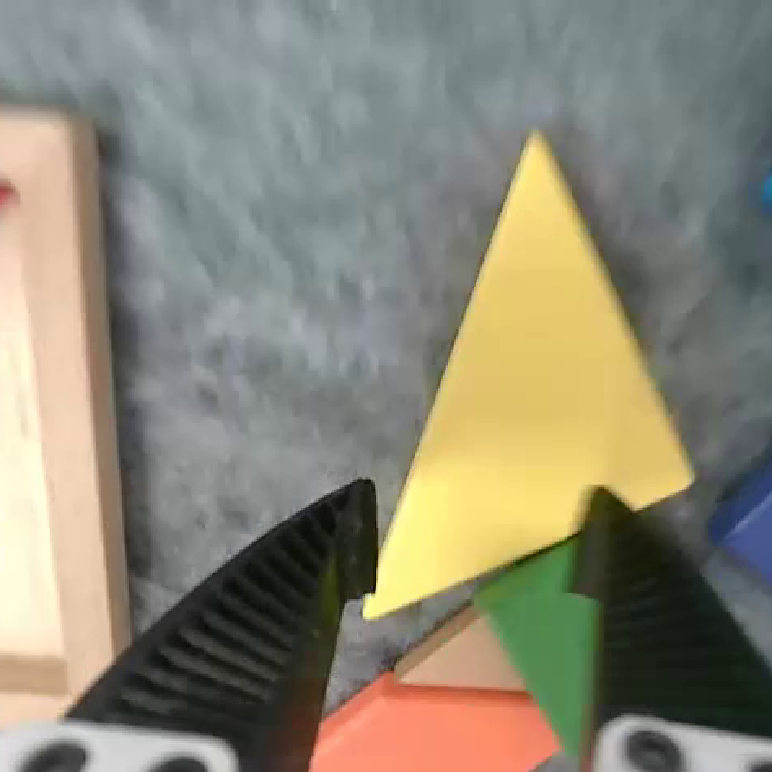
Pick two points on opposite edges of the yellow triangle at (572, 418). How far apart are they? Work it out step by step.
Real span ≈ 4.8 cm
Edges: (443, 373), (688, 460)
Span in pixels = √((688 - 443)² + (460 - 373)²) = 260 px
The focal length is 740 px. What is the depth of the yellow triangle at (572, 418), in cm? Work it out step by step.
Depth = focal length × real span / span in pixels = 740 × 4.8 / 260 = 13.7 cm
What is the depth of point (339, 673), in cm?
16.0
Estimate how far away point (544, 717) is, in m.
0.15
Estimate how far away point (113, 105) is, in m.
0.12
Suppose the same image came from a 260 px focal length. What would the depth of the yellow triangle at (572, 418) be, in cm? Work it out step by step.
Depth = focal length × real span / span in pixels = 260 × 4.8 / 260 = 4.8 cm
